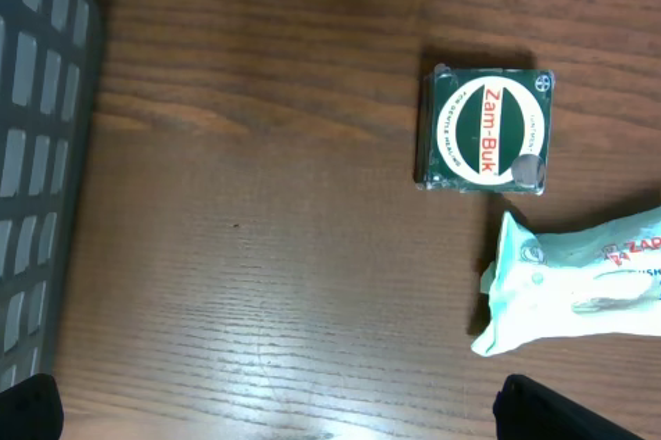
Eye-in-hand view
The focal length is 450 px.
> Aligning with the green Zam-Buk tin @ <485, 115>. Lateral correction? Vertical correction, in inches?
right: 4.3, up: 1.1
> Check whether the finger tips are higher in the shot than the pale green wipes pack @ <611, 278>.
no
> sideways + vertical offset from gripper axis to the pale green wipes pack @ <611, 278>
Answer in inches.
right: 6.7, down: 1.7
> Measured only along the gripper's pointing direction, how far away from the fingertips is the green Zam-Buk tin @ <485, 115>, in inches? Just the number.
6.6
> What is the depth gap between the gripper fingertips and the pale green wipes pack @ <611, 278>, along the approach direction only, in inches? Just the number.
4.9
